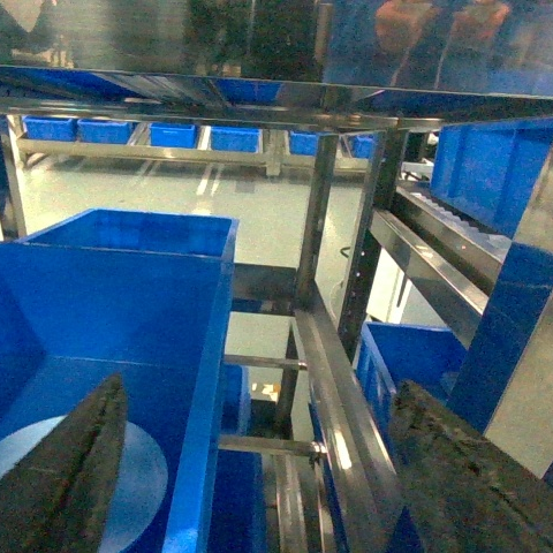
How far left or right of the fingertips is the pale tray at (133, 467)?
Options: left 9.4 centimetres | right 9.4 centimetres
left 9.4 centimetres
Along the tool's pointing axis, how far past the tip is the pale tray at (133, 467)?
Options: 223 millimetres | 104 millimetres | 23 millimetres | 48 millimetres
223 millimetres
